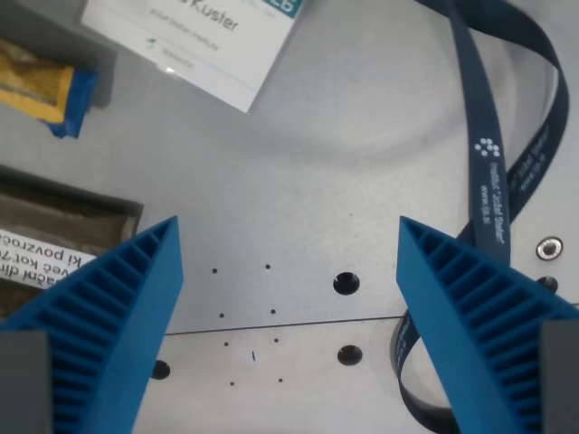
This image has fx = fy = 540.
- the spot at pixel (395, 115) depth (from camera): 324 millimeters
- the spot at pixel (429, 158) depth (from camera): 336 millimeters
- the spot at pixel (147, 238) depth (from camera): 134 millimeters
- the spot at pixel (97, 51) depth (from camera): 307 millimeters
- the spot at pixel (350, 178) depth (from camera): 340 millimeters
